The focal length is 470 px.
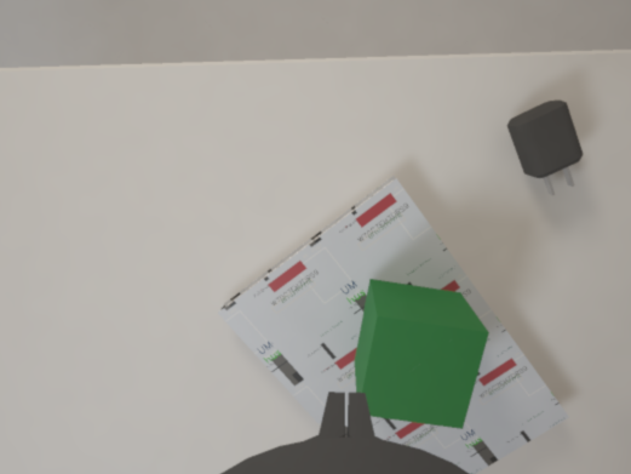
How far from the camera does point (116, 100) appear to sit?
0.300m

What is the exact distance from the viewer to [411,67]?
28.6 cm

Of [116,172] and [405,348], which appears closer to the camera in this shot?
[405,348]

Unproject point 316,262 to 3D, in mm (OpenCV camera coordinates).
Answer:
(1, 17, 301)

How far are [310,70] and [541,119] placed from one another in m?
0.139

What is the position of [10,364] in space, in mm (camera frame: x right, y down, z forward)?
(-220, 92, 348)

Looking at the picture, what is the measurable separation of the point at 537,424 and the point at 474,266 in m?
0.126

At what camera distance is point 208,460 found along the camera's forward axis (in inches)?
14.21

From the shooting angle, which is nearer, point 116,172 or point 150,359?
point 116,172

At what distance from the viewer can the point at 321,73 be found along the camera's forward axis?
0.290 metres

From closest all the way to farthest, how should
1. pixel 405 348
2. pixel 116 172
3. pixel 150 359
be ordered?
pixel 405 348, pixel 116 172, pixel 150 359

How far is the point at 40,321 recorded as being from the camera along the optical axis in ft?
1.112

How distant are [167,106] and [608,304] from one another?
0.324 m

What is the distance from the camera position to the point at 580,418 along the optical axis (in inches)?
13.30

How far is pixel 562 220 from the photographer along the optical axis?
303mm

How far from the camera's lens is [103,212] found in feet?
1.042

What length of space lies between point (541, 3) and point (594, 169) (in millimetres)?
829
